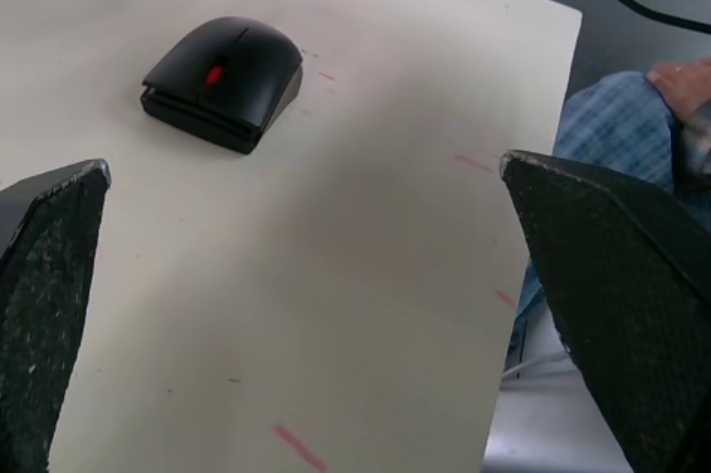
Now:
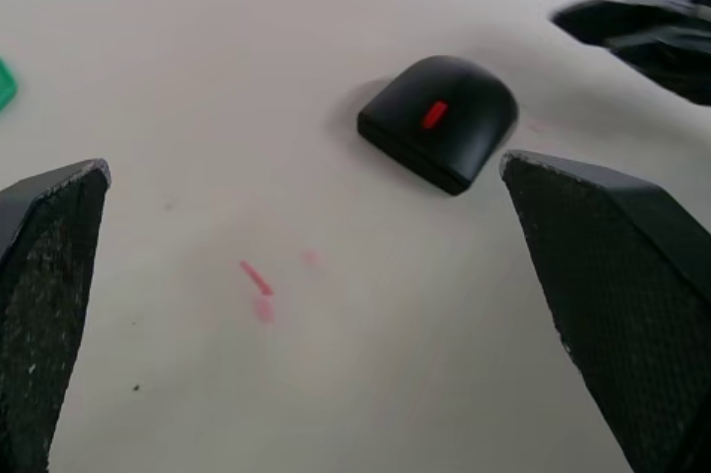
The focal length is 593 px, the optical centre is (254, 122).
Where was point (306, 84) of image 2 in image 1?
[88, 70]
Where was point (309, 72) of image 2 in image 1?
[91, 57]
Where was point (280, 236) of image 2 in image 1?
hidden
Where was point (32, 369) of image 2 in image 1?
on the gripper
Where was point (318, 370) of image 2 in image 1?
[102, 358]
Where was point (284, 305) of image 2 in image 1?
hidden
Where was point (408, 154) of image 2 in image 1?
[196, 119]
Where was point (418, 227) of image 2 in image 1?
[211, 188]
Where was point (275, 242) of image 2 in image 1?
hidden
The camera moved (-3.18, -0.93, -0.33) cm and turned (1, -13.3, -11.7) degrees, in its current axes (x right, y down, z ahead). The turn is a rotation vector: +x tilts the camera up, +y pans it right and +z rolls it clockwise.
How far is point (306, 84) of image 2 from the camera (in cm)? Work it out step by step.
Match in image 1: (88, 70)
Lens distortion: small
Without the rotation = (88, 70) rotated by (-1, 13.3, 11.7) degrees = (241, 64)
Parallax in x = 241 - 306 = -65 px
Pixels from centre = 241 - 254 = -13 px
Depth = (focal length * move right - pixels from centre * move ahead) / parallax = (593 * (-3.18) - (-13) * (-0.33)) / (-65) = (-1885.74 - 4.29) / (-65) = -1890.03 / (-65) = 29.1 cm
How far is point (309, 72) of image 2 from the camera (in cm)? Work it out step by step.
Match in image 1: (91, 57)
Lens distortion: small
Without the rotation = (91, 57) rotated by (-1, 13.3, 11.7) degrees = (247, 53)
Parallax in x = 247 - 309 = -62 px
Pixels from centre = 247 - 254 = -7 px
Depth = (focal length * move right - pixels from centre * move ahead) / parallax = (593 * (-3.18) - (-7) * (-0.33)) / (-62) = (-1885.74 - 2.31) / (-62) = -1888.05 / (-62) = 30.5 cm
